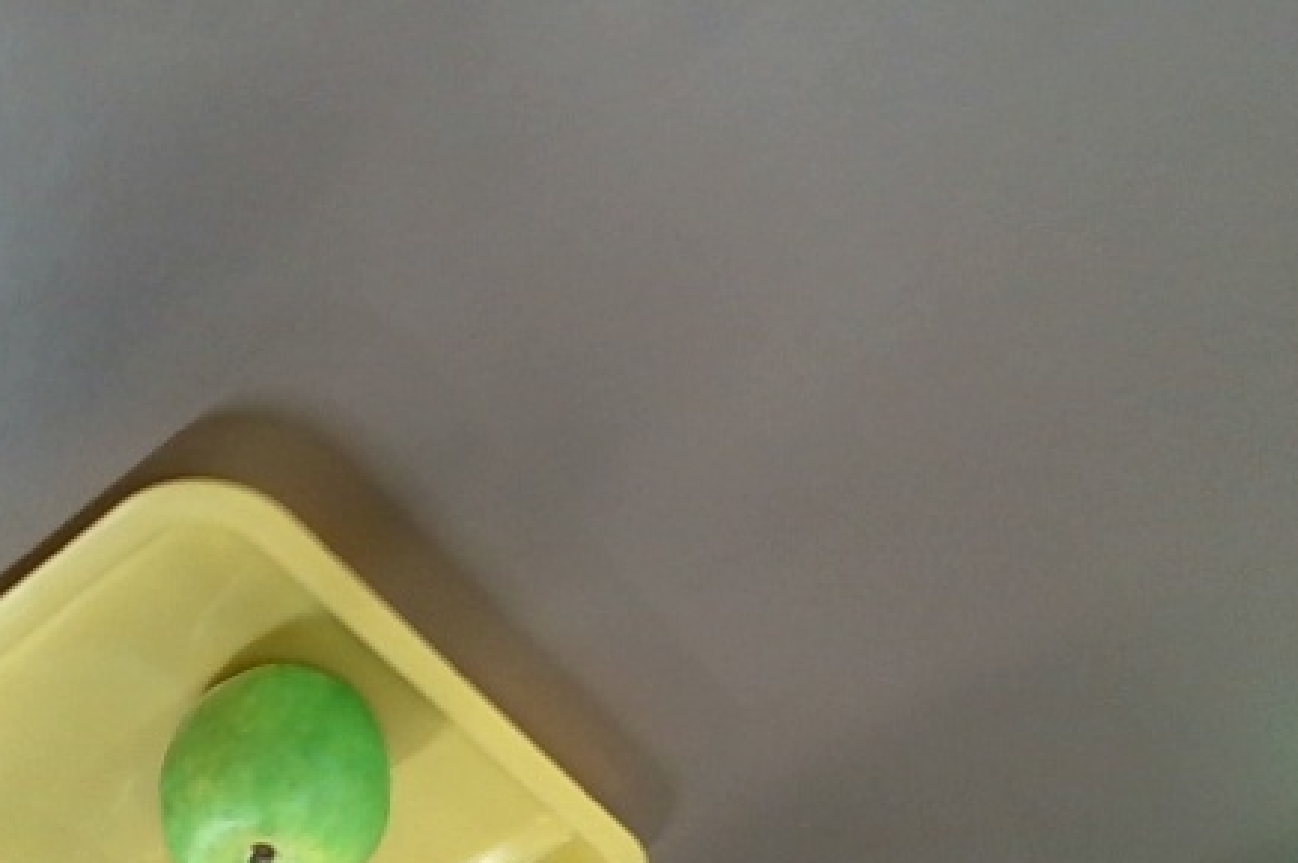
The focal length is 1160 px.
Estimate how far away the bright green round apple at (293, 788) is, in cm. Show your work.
True size: about 7.5 cm
Edges: (162, 788), (388, 788)
Size in the image = 388 - 162 = 226 px
Depth = focal length * true size / size in the image = 1160 * 7.5 / 226 = 38.5 cm
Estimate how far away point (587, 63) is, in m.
0.317
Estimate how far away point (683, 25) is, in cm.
31.3
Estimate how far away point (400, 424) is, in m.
0.373
